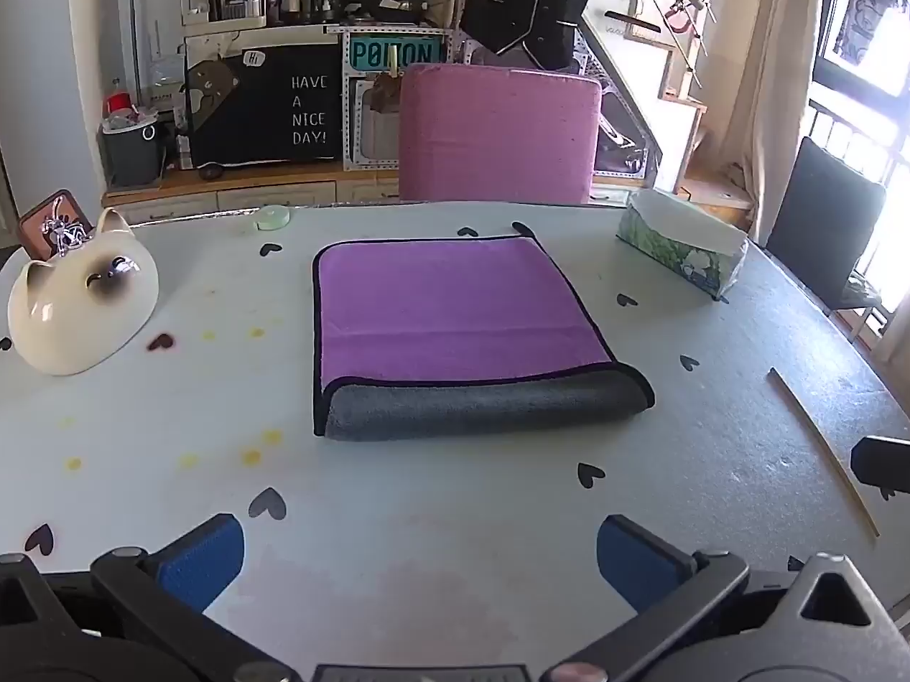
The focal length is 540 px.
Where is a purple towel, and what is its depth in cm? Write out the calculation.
Pixel: (459, 335)
Edge pixels: (315, 341), (599, 332)
Apparent size = √((599 - 315)² + (341 - 332)²) = 284 px
True size ≈ 29.1 cm
Distance from the camera = focal length · true size / apparent size = 540 · 29.1 / 284 = 55.3 cm
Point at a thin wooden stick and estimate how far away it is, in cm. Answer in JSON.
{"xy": [799, 407], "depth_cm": 48.7}
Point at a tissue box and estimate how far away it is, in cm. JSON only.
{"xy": [694, 245], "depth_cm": 60.5}
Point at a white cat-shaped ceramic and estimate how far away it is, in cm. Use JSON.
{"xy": [76, 306], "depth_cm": 41.9}
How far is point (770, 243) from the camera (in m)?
1.57
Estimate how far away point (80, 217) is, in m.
0.45
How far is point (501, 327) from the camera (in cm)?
53.6
